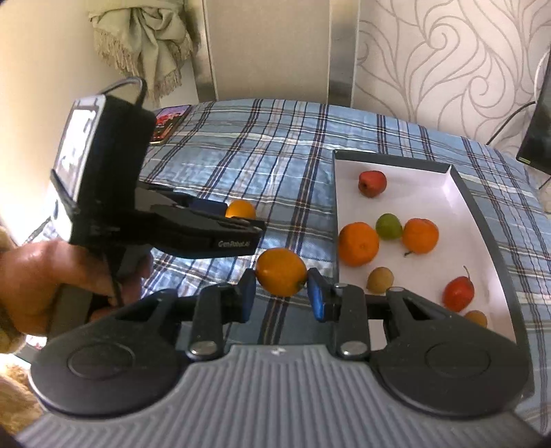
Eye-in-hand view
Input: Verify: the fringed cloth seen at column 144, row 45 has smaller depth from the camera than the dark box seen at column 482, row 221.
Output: No.
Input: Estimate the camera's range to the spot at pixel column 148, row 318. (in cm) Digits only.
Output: 6.9
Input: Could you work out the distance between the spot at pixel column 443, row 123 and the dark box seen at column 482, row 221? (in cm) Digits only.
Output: 42.4
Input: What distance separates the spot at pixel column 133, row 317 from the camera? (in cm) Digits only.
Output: 6.6
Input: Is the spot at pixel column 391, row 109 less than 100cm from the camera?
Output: Yes.
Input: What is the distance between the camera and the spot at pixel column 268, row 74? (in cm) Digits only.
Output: 53.2
